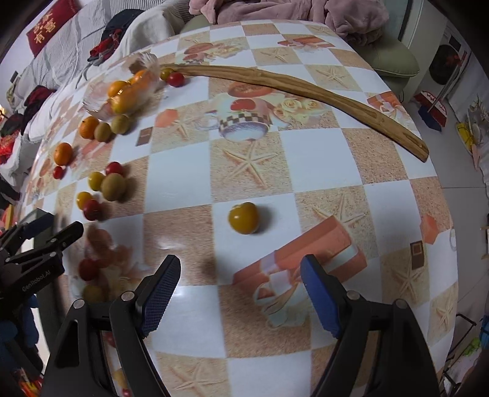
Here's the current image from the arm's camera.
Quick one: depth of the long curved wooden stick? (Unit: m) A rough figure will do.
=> ~0.17 m
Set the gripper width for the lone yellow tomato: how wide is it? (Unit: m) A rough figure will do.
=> ~0.02 m
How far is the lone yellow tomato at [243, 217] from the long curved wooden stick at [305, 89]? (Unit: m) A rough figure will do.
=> ~0.16 m
